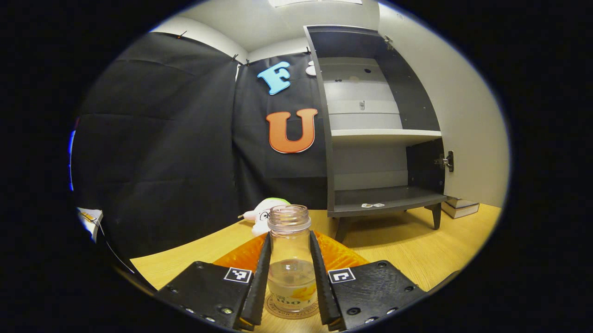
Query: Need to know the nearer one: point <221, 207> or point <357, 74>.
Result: point <357, 74>
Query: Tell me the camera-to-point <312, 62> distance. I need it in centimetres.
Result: 83.1
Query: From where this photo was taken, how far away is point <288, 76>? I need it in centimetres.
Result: 84.6
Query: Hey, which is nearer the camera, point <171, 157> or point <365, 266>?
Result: point <365, 266>
